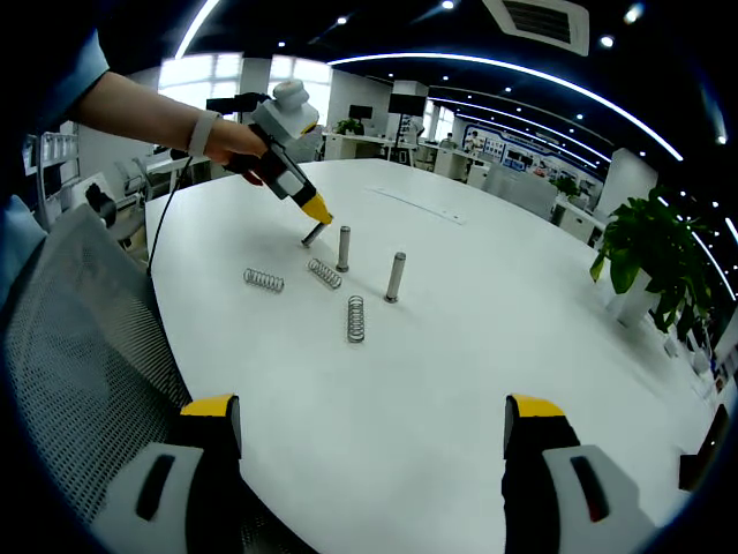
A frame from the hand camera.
point (202, 199) camera distance: 49.8 centimeters
point (422, 443) camera distance: 15.1 centimeters
depth to point (271, 282): 26.7 centimeters
distance point (528, 150) to point (216, 115): 772.4 centimeters
point (204, 299) camera range: 23.2 centimeters
